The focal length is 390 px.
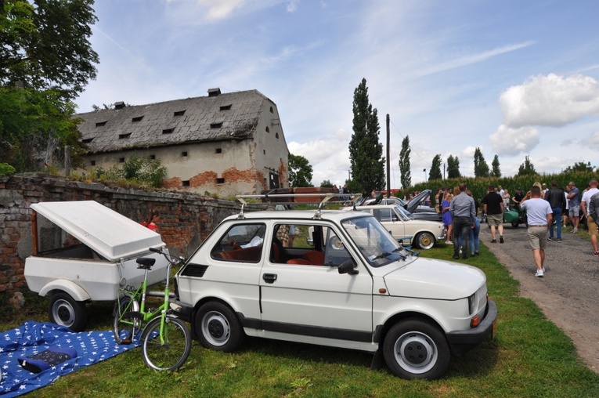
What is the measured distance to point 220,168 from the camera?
84.7 feet

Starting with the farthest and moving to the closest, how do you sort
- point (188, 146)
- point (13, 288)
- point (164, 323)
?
point (188, 146)
point (13, 288)
point (164, 323)

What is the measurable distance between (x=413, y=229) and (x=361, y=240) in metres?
9.28

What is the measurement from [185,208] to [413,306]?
980 centimetres

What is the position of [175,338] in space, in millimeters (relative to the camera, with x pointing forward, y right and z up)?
(4535, -1450, -1618)

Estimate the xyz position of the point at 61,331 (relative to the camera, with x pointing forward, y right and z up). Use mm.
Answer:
(5949, -3636, -2015)

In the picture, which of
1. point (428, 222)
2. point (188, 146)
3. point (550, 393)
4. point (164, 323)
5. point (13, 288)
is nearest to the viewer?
point (550, 393)

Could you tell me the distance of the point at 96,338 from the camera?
18.4 ft

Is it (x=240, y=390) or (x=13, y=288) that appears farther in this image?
(x=13, y=288)

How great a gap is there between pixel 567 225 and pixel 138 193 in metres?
17.1

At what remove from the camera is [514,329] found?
17.2 ft

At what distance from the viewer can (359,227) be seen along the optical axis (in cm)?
474

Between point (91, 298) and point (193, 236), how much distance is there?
6858mm

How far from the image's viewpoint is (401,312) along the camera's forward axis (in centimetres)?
401

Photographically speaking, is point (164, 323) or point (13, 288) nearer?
point (164, 323)

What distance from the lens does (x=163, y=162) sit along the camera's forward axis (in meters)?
26.6

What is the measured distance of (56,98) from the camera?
10.5m

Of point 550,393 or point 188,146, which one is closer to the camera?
point 550,393

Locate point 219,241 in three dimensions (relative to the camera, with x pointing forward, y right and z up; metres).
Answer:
(5.12, -1.05, -0.56)

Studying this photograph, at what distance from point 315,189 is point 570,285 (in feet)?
18.5

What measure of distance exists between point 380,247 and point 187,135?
23.8 metres

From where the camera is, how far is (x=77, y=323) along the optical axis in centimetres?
593

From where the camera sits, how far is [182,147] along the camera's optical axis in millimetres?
26250
